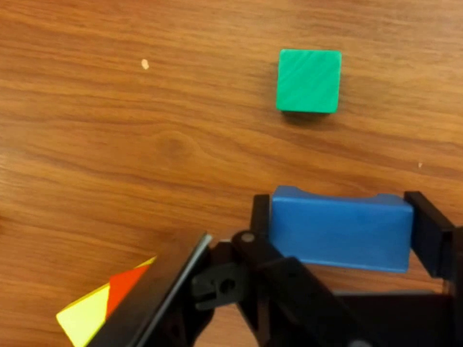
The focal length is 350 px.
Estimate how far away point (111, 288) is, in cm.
21.1
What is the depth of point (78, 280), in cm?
24.7
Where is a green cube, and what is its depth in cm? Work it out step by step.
Location: (309, 68)
Opposite edges: (278, 79), (339, 82)
Apparent size = √((339 − 278)² + (82 − 79)²) = 61 px
Actual size ≈ 3.2 cm
Depth = focal length × actual size ÷ apparent size = 350 × 3.2 ÷ 61 = 18.4 cm
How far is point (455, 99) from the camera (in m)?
0.205
